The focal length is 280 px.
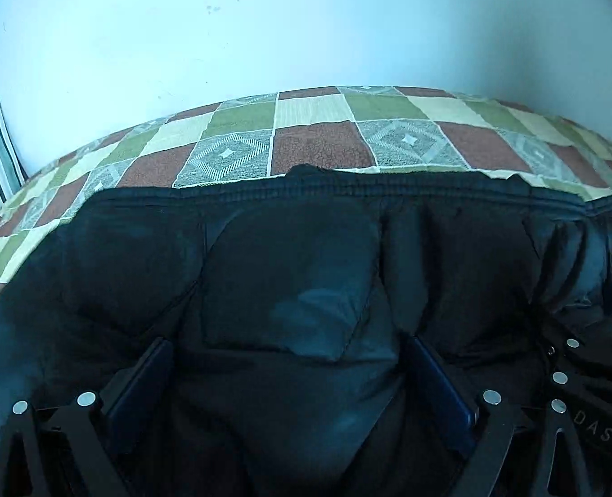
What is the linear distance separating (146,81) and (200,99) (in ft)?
0.42

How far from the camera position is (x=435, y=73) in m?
0.39

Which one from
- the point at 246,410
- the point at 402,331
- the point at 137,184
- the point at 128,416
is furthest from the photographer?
the point at 137,184

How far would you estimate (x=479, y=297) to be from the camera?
0.347 ft

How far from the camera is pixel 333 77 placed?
42.0 centimetres

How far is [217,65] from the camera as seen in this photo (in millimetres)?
405

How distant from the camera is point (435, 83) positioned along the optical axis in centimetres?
40.5

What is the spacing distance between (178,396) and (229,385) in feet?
0.07

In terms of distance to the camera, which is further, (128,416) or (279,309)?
(279,309)

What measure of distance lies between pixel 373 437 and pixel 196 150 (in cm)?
31.6

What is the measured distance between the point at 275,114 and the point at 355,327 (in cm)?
31.9

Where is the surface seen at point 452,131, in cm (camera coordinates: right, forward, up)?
(17.3, 27.3, 13.9)

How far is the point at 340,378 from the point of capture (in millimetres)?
87

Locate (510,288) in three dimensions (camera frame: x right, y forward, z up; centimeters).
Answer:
(9.7, 10.4, -1.7)

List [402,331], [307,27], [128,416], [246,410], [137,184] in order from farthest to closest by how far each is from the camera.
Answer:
[307,27] → [137,184] → [402,331] → [246,410] → [128,416]

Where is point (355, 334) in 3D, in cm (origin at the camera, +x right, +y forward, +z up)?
(1.9, 9.9, -3.2)

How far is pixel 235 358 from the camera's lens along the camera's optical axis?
9.3 cm

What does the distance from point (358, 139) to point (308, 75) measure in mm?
253

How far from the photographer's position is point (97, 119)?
448mm

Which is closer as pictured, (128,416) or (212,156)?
(128,416)

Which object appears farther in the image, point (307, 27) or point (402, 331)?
point (307, 27)

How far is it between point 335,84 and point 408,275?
43.5 cm

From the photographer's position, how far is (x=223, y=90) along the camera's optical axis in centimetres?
43.7
